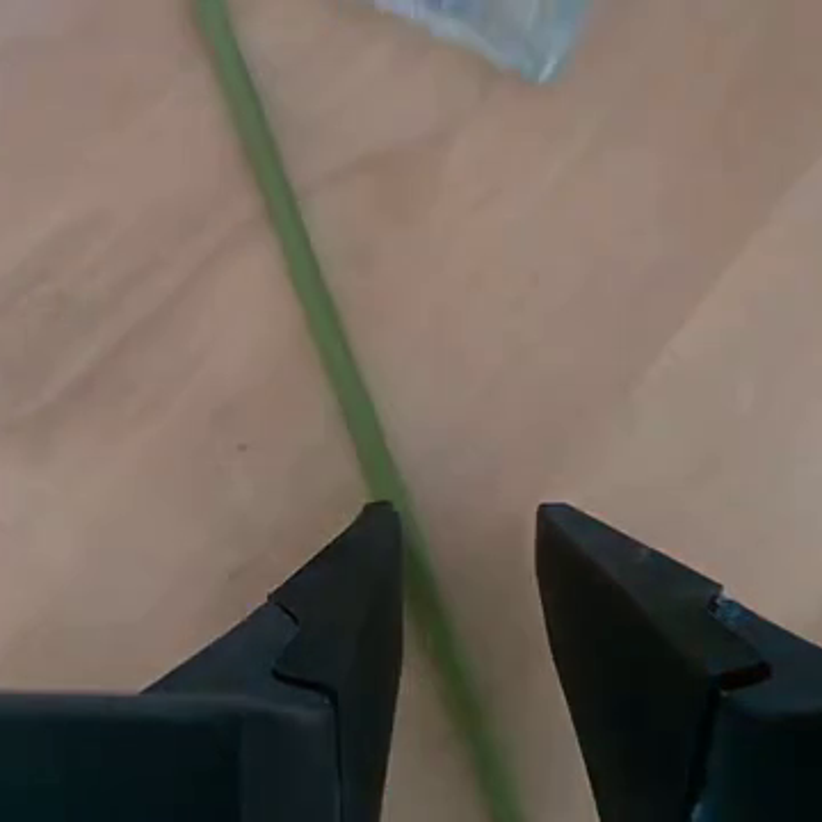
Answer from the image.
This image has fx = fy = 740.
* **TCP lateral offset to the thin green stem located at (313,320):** 25 mm left
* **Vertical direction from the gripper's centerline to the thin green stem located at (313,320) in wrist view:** up
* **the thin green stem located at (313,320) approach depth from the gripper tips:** 27 mm
